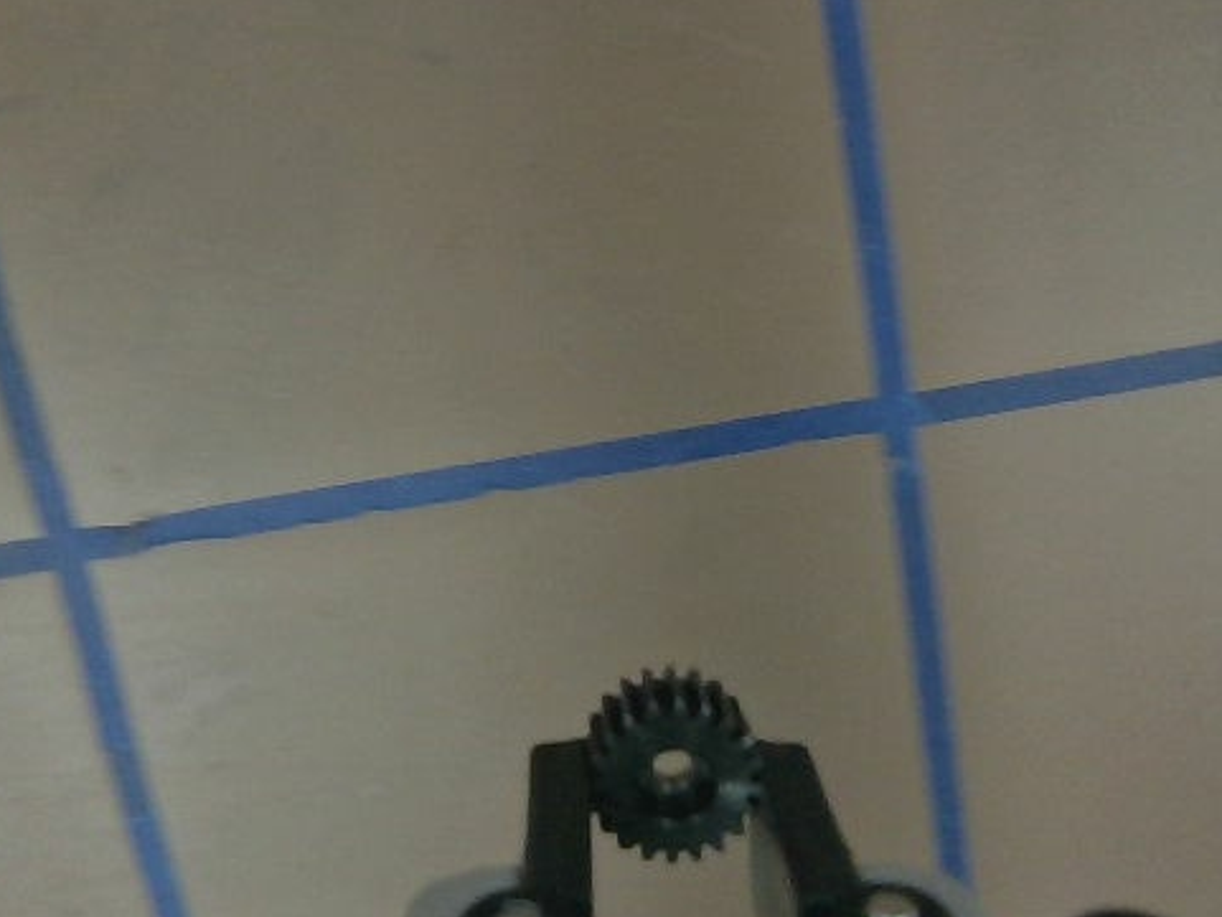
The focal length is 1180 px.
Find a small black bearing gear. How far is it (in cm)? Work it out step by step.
Pixel: (674, 760)
Opposite edges: (665, 674), (685, 851)
Span in the image = sqrt((685 - 665)^2 + (851 - 674)^2) = 178 px
Real span: about 2.2 cm
Distance from the camera = focal length * real span / span in the image = 1180 * 2.2 / 178 = 14.6 cm
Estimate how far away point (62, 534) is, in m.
0.33
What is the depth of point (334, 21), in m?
0.31
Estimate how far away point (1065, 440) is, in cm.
33.8
